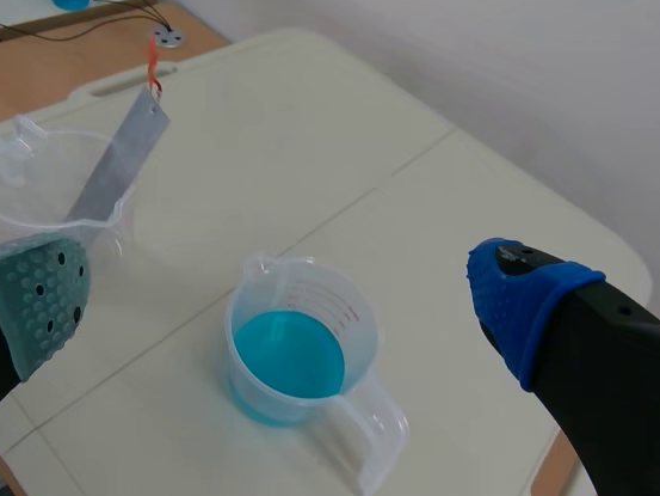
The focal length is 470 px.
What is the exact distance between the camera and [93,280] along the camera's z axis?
0.35 metres

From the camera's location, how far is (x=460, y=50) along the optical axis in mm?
664

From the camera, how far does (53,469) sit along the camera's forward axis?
0.886 ft

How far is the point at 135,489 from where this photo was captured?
10.78 inches

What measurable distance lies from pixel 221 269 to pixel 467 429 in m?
0.22

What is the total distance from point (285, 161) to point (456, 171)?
0.624ft

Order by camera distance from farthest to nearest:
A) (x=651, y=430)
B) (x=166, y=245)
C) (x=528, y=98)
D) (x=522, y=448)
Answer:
(x=528, y=98) > (x=166, y=245) > (x=522, y=448) > (x=651, y=430)

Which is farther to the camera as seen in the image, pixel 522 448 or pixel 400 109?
pixel 400 109

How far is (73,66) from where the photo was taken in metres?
0.81

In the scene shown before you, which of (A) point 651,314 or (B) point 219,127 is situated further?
(B) point 219,127

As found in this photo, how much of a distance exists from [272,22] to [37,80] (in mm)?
421

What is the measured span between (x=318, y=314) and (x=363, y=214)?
0.502 feet

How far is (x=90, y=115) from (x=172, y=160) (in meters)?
0.10

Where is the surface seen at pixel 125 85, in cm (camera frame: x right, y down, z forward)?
(-22.3, -17.7, 50.1)

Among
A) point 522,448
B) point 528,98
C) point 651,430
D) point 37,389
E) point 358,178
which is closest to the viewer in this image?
point 651,430

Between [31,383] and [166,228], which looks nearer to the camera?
[31,383]

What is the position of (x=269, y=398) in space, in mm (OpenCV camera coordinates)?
(-33, 81, 253)

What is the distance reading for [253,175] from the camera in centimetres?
45.0

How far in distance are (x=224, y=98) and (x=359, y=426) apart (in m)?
0.39

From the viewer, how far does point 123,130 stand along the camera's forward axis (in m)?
0.31

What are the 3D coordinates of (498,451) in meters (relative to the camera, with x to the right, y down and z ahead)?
(0.121, 0.146, 0.336)

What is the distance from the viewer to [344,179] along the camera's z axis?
471 mm

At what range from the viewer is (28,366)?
9.1cm
